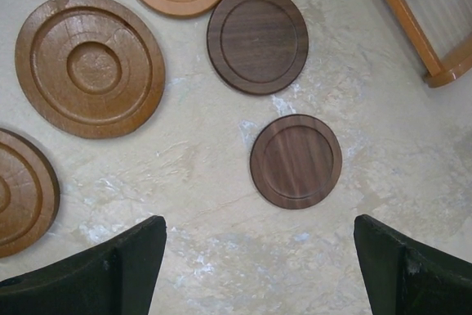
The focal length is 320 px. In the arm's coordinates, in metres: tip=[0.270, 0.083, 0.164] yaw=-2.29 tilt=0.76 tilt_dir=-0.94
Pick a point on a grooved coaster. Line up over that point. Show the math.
Grooved coaster: at (90, 61)
Spot straight below the gripper: (227, 177)
Offset right in the image ≈ -0.110 m
Offset up in the image ≈ 0.098 m
Image right, in the arm's axes = (cos(yaw), sin(yaw)) = (cos(-2.29), sin(-2.29)) = (-0.659, -0.752)
Image up, in the arm's axes = (-sin(yaw), cos(yaw)) = (0.752, -0.659)
Move = offset right * image right + offset up * image up = -0.110 * (-0.659, -0.752) + 0.098 * (0.752, -0.659) = (0.146, 0.018) m
Goal = tip + move = (0.270, 0.083) + (0.146, 0.018) = (0.416, 0.101) m
Length of the move = sqrt(0.146^2 + 0.018^2) = 0.147 m
Lined up before moving (within 0.02 m)? 0.147 >= 0.02, so no
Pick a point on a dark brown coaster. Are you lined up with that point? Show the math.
Dark brown coaster: at (257, 30)
Spot straight below the gripper: (227, 177)
Offset right in the image ≈ 0.028 m
Offset up in the image ≈ 0.128 m
Image right, in the arm's axes = (cos(yaw), sin(yaw)) = (cos(-2.29), sin(-2.29)) = (-0.659, -0.752)
Image up, in the arm's axes = (-sin(yaw), cos(yaw)) = (0.752, -0.659)
Move = offset right * image right + offset up * image up = 0.028 * (-0.659, -0.752) + 0.128 * (0.752, -0.659) = (0.078, -0.105) m
Goal = tip + move = (0.270, 0.083) + (0.078, -0.105) = (0.348, -0.022) m
Length of the move = sqrt(0.078^2 + (-0.105)^2) = 0.131 m
Lined up (within 0.02 m)? 0.131 >= 0.02, so no
